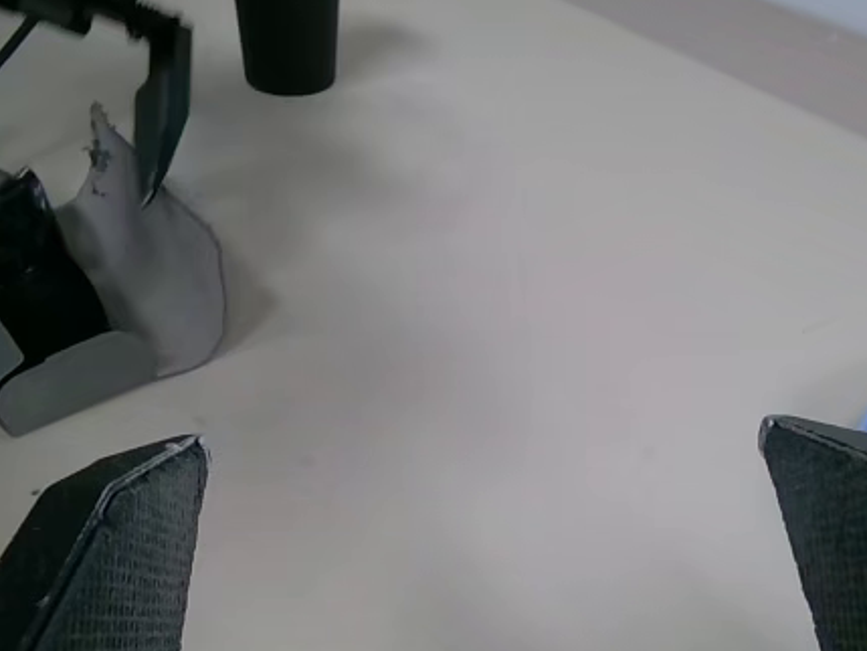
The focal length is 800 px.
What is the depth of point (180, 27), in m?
0.330
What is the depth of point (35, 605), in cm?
6.1
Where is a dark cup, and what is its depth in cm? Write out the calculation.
Location: (294, 9)
Edge pixels: (237, 13), (338, 13)
Size in pixels = 338 - 237 = 101 px
Real size ≈ 6.4 cm
Depth = focal length × real size / size in pixels = 800 × 6.4 / 101 = 50.7 cm
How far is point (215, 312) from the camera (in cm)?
33.8
